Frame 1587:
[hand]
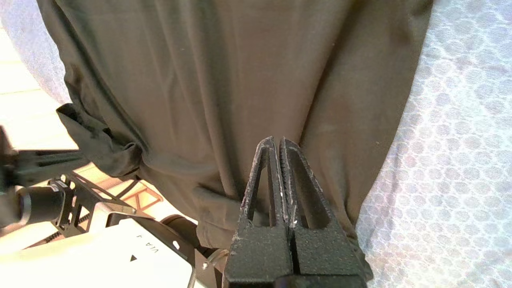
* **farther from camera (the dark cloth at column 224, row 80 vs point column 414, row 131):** dark cloth at column 224, row 80
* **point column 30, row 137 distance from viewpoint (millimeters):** 1052
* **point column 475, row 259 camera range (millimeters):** 135
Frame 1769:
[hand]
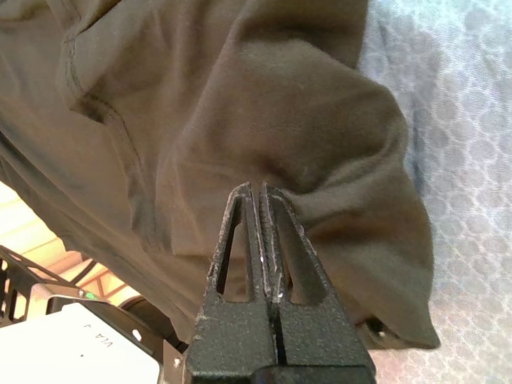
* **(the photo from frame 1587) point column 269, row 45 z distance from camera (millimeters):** 160
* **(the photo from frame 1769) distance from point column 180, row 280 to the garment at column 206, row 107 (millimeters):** 129
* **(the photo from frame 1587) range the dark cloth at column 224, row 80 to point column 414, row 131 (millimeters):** 124
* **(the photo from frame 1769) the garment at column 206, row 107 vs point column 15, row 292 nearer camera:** garment at column 206, row 107
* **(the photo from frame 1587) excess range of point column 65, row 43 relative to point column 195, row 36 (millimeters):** 120
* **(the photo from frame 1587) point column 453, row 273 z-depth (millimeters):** 145
